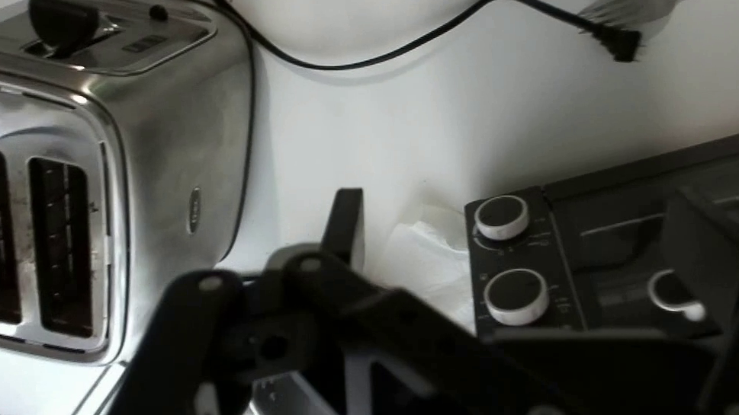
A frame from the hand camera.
**Question:** Which of the timer knob at (502, 211) or the fork at (624, 11) could be slid left, as the camera sees it, without getting any closer to the other?
**Answer:** The timer knob.

**Question:** From the camera's perspective, is 'to the left of the timer knob at (502, 211)' a wrong description of where the fork at (624, 11) is?
**Answer:** Yes.

